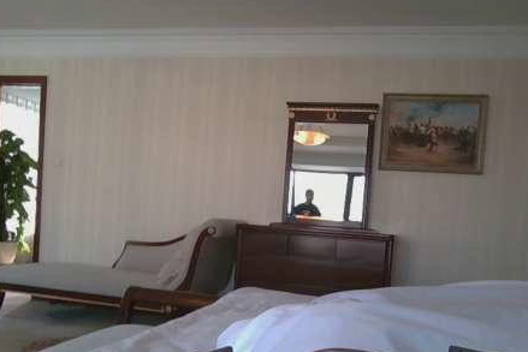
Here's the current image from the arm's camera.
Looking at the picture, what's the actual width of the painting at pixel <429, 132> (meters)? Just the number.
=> 0.77
